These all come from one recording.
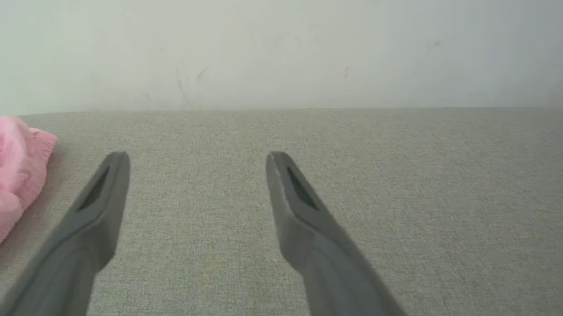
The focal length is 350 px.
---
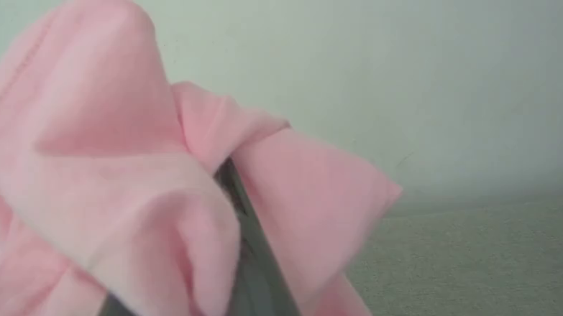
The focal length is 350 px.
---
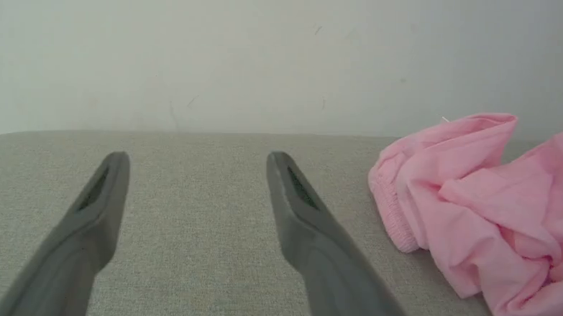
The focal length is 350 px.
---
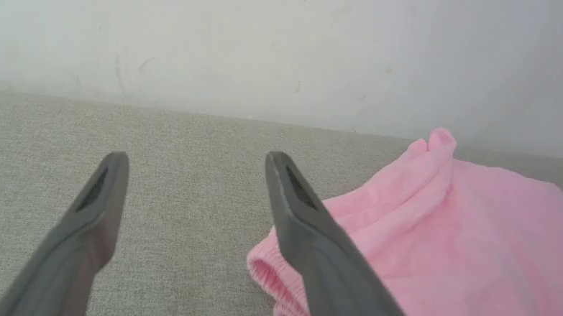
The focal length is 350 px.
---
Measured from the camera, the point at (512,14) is 52.9 cm away.
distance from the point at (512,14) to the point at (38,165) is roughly 61.5 cm
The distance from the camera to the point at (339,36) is 49.9 cm.
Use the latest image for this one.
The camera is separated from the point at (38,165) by 24.6 cm.
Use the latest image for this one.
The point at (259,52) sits 49.0 cm from the camera.
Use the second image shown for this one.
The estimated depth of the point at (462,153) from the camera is 50.3 cm.
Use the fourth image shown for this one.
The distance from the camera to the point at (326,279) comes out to 7.3 cm.
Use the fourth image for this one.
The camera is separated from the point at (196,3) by 42.8 cm.
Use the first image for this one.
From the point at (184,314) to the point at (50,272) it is 17.9 cm.
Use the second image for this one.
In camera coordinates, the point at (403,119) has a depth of 46.6 cm.
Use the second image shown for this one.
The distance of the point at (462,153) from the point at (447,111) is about 7.3 cm.
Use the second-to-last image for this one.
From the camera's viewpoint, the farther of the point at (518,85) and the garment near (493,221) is the point at (518,85).
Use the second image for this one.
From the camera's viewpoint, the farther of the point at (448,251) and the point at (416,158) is the point at (416,158).
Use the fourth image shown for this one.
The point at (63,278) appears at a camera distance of 6.0 cm.
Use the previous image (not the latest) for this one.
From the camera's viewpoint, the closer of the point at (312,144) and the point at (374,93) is the point at (312,144).
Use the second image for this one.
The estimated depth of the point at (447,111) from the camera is 46.2 cm.
